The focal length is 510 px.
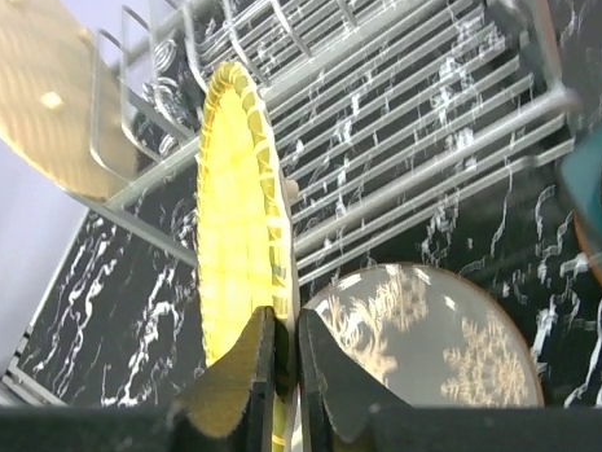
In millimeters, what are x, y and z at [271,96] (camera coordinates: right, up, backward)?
(-17, 75, -298)

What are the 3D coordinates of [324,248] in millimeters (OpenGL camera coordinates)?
(22, -21, -489)

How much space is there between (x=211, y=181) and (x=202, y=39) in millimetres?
624

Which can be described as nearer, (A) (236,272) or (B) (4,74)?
(A) (236,272)

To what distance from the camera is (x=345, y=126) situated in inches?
21.33

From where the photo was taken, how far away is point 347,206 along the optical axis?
0.494 meters

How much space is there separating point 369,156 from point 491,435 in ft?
1.589

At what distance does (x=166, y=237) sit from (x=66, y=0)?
574 millimetres

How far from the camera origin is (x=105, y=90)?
0.375 meters

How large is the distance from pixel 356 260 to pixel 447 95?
0.591 ft

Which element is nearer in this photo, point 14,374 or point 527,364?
point 527,364

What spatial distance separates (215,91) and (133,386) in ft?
1.482

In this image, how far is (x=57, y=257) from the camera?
29.36 inches

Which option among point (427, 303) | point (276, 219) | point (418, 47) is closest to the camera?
point (276, 219)

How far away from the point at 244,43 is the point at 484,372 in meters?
0.544

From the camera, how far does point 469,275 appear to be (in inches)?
15.81

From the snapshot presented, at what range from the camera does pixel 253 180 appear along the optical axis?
180 mm

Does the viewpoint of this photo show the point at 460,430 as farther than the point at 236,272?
No

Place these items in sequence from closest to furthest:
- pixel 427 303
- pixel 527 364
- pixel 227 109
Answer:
pixel 227 109, pixel 527 364, pixel 427 303

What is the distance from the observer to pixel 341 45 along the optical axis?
281 millimetres

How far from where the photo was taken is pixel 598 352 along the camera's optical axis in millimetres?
331

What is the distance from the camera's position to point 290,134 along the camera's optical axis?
1.897ft

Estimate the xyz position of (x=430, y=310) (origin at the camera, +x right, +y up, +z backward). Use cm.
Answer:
(9.3, -6.1, -36.4)
